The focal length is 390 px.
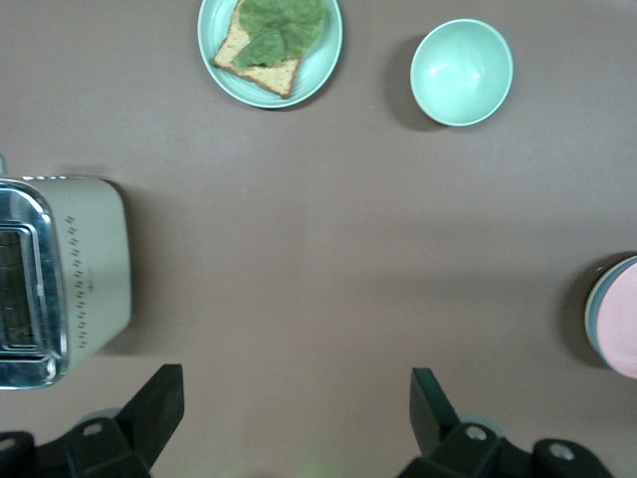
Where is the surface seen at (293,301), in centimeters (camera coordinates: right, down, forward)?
(-4.6, 9.3, 61.9)

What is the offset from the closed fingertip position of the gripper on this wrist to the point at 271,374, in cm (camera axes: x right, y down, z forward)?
(-7.4, 15.7, 47.7)

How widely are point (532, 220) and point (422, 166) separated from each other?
0.639 feet

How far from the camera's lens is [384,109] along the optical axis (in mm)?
570

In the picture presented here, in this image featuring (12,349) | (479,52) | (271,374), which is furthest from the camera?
(271,374)

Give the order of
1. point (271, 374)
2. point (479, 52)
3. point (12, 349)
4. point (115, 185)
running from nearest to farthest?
point (12, 349), point (479, 52), point (115, 185), point (271, 374)

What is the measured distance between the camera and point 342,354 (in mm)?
634

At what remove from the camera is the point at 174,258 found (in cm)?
60.8

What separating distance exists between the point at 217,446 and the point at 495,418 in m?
0.480

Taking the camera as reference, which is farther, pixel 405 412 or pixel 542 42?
pixel 405 412

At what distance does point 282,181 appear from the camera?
1.928 ft

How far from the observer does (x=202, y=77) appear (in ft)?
1.843

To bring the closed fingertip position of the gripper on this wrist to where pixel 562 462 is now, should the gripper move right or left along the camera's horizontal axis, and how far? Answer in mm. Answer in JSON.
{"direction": "right", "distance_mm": 68}

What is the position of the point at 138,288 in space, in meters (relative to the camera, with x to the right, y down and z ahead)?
(-0.293, 0.072, 0.616)

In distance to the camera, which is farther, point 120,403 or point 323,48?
point 120,403

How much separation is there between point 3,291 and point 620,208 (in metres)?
0.854

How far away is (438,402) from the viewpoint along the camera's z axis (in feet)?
0.401

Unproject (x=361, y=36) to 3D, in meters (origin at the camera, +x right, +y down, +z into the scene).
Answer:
(0.058, -0.298, 0.553)

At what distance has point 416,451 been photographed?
0.665 m

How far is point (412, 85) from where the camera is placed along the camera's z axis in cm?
52.3

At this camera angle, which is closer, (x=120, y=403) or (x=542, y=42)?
(x=542, y=42)

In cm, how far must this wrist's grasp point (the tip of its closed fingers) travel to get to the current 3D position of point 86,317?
43.0

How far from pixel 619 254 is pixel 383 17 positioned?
0.517 meters

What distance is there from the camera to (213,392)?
2.124ft

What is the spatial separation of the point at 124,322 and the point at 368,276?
386 millimetres

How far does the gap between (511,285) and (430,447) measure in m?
0.563

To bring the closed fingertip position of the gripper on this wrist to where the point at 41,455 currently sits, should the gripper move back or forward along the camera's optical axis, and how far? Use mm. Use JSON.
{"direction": "back", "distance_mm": 63}
